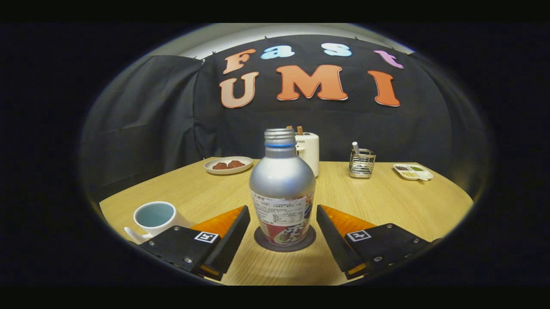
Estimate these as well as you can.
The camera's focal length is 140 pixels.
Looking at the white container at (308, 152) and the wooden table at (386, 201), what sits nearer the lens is the wooden table.
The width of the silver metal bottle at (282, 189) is 7 centimeters.
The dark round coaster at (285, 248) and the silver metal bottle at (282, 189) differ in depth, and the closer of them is the silver metal bottle.
